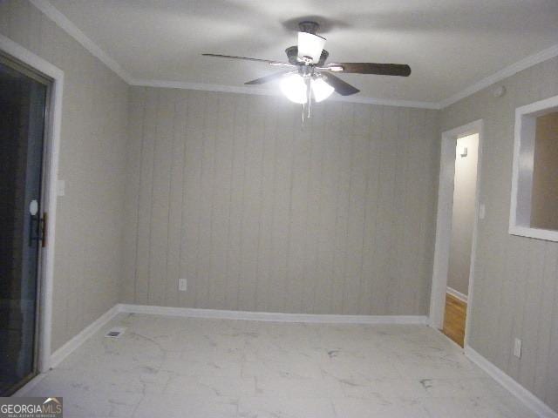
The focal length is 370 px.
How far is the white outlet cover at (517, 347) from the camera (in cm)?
263.1
